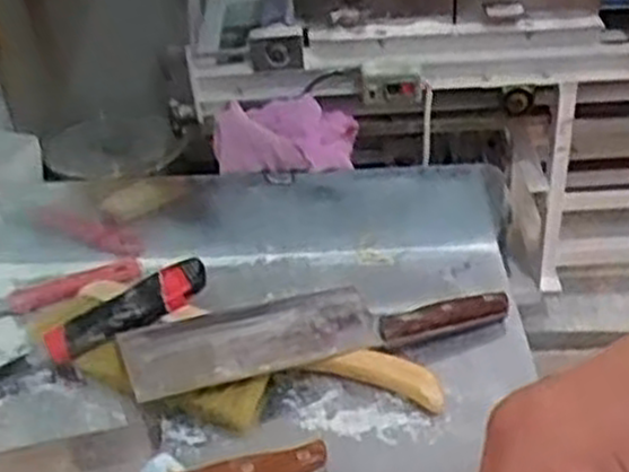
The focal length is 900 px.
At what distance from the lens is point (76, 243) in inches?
35.46

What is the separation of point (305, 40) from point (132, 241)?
86.8 centimetres

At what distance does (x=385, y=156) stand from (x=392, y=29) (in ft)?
1.982

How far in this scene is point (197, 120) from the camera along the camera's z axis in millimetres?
1716

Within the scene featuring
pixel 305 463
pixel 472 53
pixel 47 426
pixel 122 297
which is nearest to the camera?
pixel 305 463

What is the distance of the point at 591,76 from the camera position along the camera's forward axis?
1723mm

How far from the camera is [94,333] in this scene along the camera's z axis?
2.513ft

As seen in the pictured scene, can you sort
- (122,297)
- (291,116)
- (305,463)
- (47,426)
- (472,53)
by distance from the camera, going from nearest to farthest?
(305,463), (47,426), (122,297), (291,116), (472,53)

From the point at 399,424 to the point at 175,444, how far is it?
174 millimetres

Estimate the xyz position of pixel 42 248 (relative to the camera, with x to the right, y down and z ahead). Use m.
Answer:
(-0.262, 0.013, 0.891)

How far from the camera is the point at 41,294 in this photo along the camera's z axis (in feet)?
2.750

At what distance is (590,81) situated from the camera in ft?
5.668

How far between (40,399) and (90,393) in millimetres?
41

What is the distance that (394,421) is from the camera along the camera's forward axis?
27.54 inches

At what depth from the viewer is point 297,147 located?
0.834 m

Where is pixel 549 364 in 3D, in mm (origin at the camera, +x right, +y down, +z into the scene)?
(504, 275, 1891)

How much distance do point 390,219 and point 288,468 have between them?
13.32 inches

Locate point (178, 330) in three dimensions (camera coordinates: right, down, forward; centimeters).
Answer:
(-11.5, 8.0, 76.9)

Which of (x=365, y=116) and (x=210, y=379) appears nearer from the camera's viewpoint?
(x=210, y=379)

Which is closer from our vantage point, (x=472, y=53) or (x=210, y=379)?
(x=210, y=379)

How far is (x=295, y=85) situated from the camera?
1.725 m

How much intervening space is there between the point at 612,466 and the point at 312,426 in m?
0.506

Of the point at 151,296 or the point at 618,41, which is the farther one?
the point at 618,41
